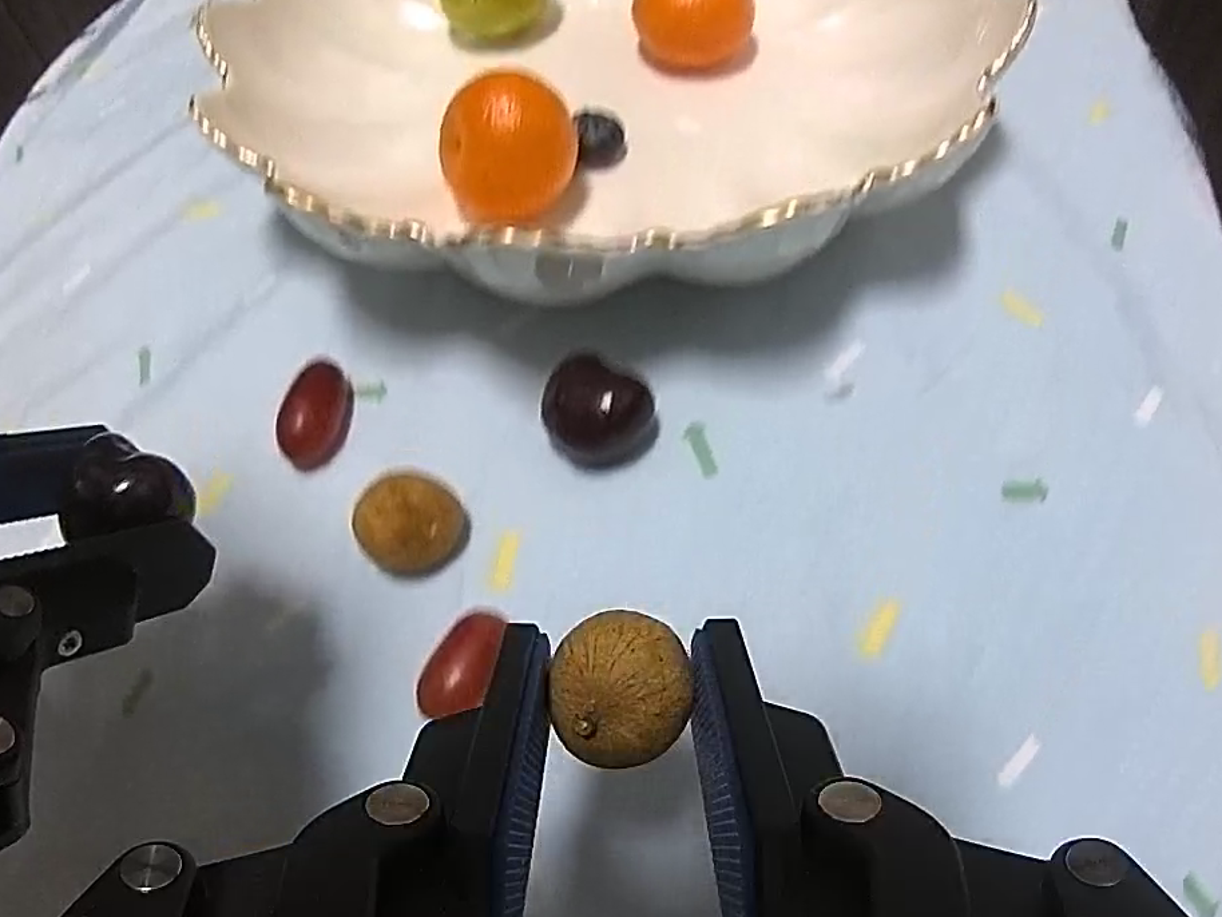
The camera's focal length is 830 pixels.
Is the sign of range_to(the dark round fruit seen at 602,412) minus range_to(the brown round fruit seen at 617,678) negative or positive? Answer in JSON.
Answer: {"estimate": "positive"}
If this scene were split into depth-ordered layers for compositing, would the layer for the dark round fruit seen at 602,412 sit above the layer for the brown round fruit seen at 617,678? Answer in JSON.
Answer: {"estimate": "no"}
